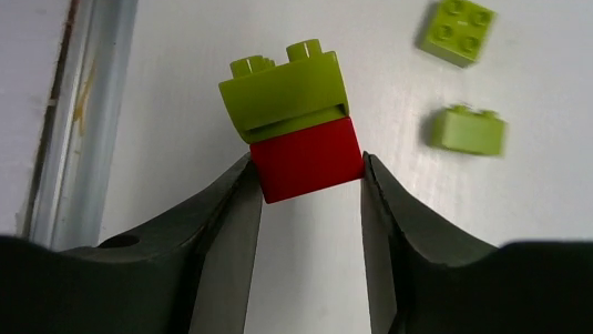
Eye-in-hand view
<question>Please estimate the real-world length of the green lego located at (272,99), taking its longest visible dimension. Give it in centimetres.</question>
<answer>3.4 cm</answer>
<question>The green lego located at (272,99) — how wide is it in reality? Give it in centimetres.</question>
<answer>2.0 cm</answer>
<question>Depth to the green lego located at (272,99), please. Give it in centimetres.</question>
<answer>12.7 cm</answer>
